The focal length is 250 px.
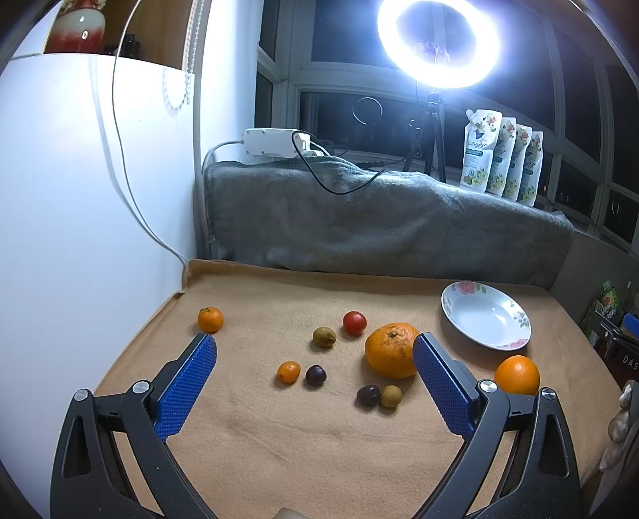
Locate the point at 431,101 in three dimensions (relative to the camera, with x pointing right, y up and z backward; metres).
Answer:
(0.250, 0.351, -0.395)

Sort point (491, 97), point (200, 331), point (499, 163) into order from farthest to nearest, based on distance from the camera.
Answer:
point (491, 97) > point (499, 163) > point (200, 331)

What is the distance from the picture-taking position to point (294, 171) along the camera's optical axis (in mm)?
385

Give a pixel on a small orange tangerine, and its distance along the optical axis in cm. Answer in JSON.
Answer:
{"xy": [211, 319], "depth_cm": 31.0}

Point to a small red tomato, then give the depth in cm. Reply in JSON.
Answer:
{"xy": [354, 322], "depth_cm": 32.3}

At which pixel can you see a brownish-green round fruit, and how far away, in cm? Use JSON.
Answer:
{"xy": [324, 336], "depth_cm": 30.2}

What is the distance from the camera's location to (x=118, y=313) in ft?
0.774

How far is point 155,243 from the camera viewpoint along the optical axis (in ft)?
1.027

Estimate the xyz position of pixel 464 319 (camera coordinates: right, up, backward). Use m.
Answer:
(0.248, -0.089, -0.346)

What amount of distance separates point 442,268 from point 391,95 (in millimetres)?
905

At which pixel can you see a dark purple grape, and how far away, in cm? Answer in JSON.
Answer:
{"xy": [316, 375], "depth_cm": 25.4}

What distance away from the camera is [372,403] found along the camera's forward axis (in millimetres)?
228

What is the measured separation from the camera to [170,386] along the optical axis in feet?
0.221

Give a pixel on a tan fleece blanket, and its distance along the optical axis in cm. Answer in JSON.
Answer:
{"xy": [320, 459], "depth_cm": 17.4}

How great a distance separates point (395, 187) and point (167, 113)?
382mm

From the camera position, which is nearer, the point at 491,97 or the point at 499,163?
the point at 499,163

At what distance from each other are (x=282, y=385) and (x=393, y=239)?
27.8cm

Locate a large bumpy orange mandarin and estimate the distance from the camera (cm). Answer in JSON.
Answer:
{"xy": [390, 350], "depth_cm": 24.7}

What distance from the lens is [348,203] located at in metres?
0.381

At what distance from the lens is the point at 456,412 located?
0.062 metres

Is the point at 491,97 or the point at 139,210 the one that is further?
the point at 491,97

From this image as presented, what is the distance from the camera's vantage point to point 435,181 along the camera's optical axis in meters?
0.375

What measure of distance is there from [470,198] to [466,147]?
283 mm
